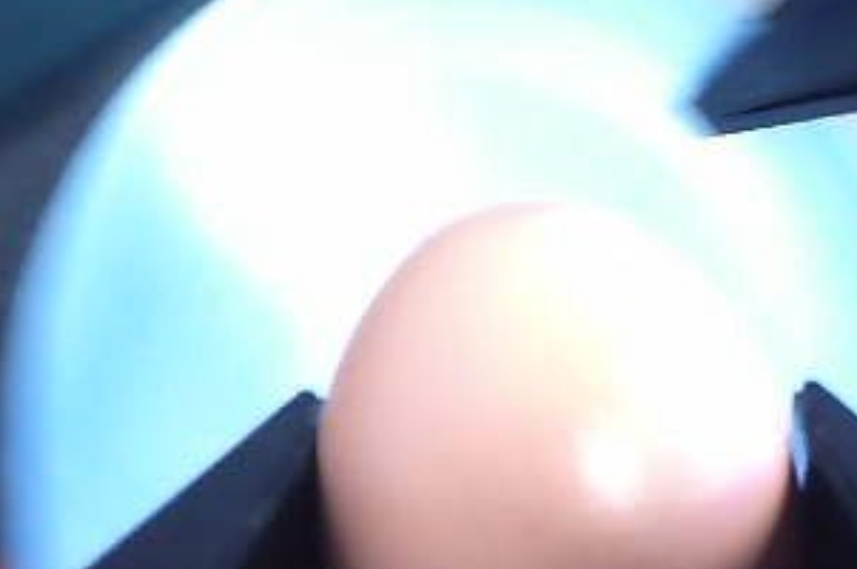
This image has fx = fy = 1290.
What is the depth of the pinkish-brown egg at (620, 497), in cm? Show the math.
True size ≈ 3.9 cm
Endpoints: (325, 511), (794, 489)
Apparent size = √((794 − 325)² + (511 − 489)²) = 470 px
Depth = focal length × true size / apparent size = 1290 × 3.9 / 470 = 10.7 cm
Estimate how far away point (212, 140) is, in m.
0.277
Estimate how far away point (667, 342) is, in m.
0.107
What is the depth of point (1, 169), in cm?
35.3
